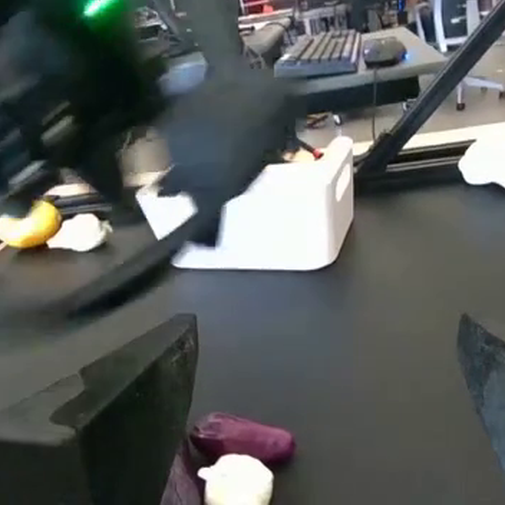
Prompt: Tell me the horizontal and vertical moves to align the end effector with the eggplant at (241, 441). No need to be exact.
Response: left by 1 inch, down by 5 inches

Prompt: how much further does the gripper need to advance to be level with the eggplant at (241, 441)
No need to be exact.
Response: 4 inches

